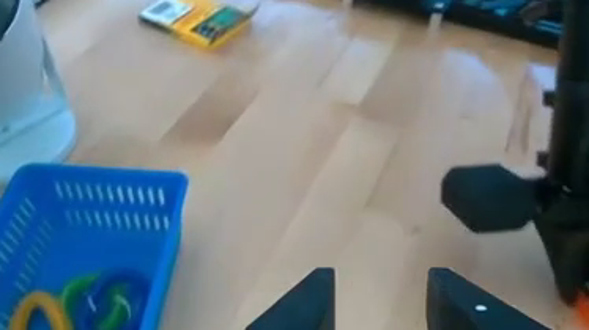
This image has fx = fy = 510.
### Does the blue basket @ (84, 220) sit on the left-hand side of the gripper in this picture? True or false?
true

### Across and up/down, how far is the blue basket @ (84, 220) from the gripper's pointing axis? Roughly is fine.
19 cm to the left, 8 cm down

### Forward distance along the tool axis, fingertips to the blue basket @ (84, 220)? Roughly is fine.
approximately 24 cm

